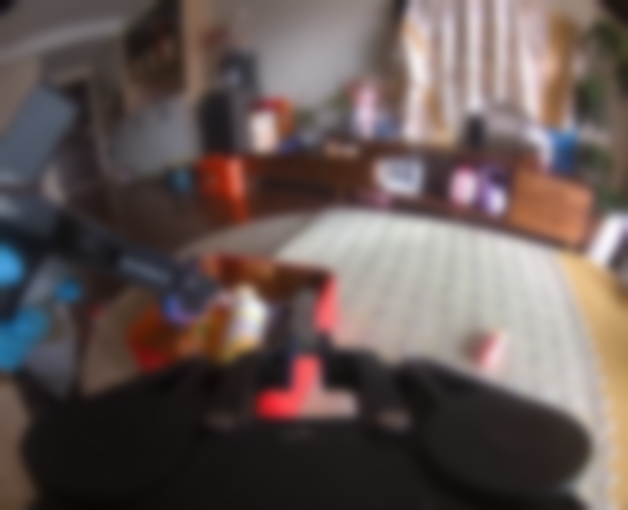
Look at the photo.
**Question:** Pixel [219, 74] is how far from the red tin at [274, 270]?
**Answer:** approx. 8.9 ft

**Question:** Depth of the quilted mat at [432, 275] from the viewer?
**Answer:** approx. 1.4 ft

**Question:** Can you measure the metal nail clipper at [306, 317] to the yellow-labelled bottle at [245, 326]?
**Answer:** approx. 0.5 ft

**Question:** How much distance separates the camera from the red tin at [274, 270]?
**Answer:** approx. 1.2 ft

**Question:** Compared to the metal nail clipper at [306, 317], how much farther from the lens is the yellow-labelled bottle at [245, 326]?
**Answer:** approx. 0.5 ft

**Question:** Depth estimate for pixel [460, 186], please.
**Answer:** approx. 4.7 ft

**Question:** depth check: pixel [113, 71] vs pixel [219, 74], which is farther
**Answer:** pixel [113, 71]

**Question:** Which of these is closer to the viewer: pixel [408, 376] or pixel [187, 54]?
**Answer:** pixel [408, 376]

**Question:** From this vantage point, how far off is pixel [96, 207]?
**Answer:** approx. 9.0 ft

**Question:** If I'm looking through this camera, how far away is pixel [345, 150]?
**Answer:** approx. 5.9 ft

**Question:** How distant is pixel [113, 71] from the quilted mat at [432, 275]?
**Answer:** approx. 16.1 ft

